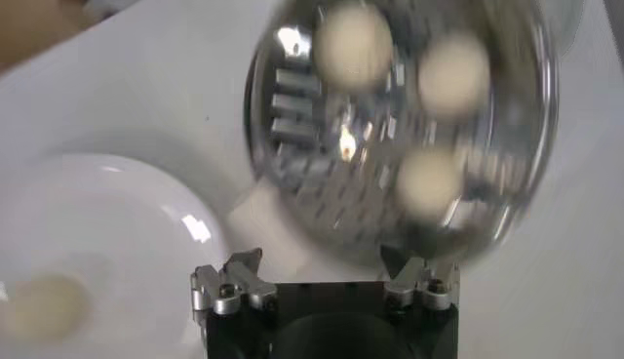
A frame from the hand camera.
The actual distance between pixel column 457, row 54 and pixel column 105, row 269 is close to 491 mm.
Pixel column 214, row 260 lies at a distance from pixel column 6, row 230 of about 235 mm.
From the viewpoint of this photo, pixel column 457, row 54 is 334 mm away.
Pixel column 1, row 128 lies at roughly 374 mm from the camera.
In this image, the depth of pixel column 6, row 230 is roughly 371 mm.
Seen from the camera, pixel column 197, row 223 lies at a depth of 435 mm.
